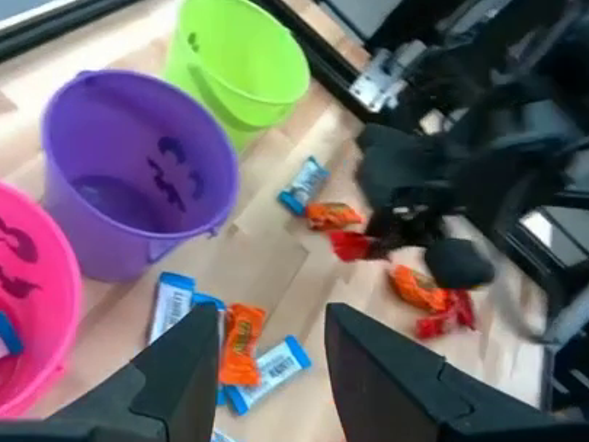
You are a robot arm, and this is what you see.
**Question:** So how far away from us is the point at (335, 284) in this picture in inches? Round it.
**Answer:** 21 in

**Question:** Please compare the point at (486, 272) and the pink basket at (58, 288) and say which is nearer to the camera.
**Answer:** The pink basket at (58, 288)

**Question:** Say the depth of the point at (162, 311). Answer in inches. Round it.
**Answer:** 15 in

